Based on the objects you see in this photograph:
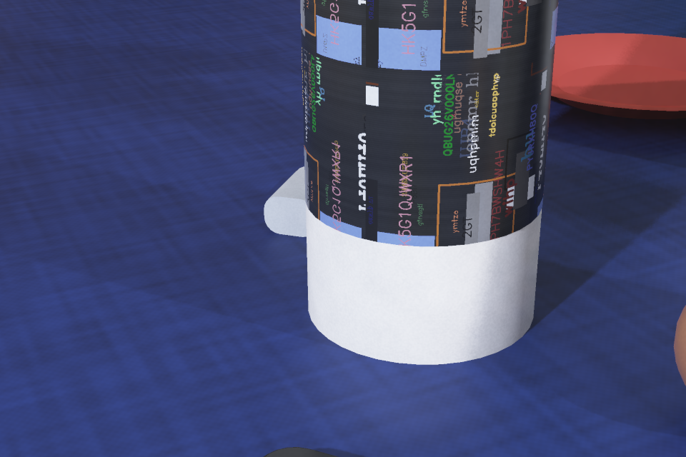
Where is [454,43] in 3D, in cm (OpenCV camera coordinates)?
(3.0, -4.9, 27.4)

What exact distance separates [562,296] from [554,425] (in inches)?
3.03

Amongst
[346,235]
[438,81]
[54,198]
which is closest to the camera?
[438,81]

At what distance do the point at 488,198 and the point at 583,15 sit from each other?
48.9 centimetres

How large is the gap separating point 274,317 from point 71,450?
8.8 centimetres

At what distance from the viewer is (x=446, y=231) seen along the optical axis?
29.6 cm

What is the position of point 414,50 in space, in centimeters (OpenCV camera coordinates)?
(1.9, -4.8, 27.5)

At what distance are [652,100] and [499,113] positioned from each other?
286mm

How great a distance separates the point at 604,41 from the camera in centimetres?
62.3

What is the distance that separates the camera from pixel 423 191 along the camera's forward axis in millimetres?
291

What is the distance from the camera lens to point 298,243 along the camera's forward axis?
0.394 m

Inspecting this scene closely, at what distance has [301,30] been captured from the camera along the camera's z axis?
0.305 m

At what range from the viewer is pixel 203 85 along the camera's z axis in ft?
1.934

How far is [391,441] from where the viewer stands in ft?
0.916

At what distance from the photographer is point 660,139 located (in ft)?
1.638

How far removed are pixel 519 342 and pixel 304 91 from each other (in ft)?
0.342

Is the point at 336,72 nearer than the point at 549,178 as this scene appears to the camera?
Yes

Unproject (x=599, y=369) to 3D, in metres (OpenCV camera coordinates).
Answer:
(0.078, 0.043, 0.311)

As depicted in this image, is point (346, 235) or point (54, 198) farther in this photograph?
point (54, 198)

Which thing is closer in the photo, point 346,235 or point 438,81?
point 438,81

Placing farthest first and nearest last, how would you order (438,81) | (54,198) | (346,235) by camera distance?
1. (54,198)
2. (346,235)
3. (438,81)

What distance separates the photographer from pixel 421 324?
1.014ft

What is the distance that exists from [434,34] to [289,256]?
0.444 ft
